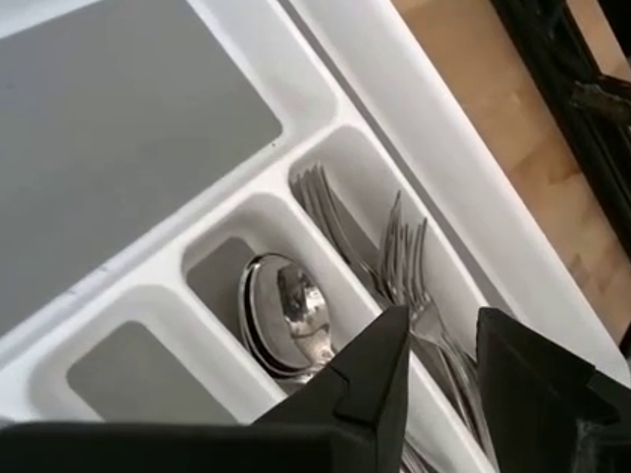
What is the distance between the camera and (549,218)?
372 mm

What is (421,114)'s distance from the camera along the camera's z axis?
284mm

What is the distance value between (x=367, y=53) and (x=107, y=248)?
0.173 meters

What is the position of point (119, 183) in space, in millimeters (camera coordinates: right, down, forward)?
(-85, -23, 226)

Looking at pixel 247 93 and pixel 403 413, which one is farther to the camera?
pixel 247 93

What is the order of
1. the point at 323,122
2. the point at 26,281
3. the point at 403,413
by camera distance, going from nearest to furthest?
the point at 403,413 < the point at 26,281 < the point at 323,122

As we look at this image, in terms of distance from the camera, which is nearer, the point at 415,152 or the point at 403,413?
the point at 403,413

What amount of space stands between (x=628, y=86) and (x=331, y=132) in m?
0.281

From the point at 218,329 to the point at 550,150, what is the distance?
32.5 cm

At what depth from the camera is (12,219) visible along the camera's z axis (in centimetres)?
20.6

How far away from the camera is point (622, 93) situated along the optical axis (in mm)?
358

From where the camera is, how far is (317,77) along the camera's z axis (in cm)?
24.1

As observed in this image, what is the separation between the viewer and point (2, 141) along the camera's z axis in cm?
21.0

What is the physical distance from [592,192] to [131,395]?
1.288ft

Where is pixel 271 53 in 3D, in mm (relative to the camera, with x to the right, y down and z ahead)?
(-21, -92, 250)

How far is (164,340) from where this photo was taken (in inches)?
8.66

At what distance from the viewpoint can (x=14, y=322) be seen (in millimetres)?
199

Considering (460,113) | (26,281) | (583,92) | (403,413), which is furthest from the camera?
(583,92)

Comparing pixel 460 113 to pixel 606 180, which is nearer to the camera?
pixel 460 113

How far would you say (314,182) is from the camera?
25.5cm

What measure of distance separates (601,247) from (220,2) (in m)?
0.357

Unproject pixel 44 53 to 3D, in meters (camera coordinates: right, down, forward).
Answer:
(-0.113, -0.077, 0.223)

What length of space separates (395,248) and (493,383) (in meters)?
0.166
